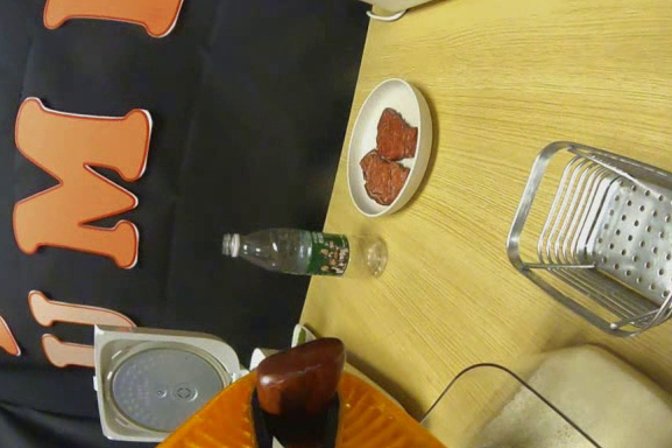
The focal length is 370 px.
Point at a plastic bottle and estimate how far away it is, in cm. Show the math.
Pixel: (290, 251)
Endpoints: (222, 245), (386, 259)
Span in pixels = √((386 - 222)² + (259 - 245)²) = 165 px
Physical span ≈ 22.0 cm
Distance from the camera = focal length · physical span / span in pixels = 370 · 22.0 / 165 = 49.3 cm
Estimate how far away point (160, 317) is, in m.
0.81
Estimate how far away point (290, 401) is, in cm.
9.7
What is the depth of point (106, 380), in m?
0.43
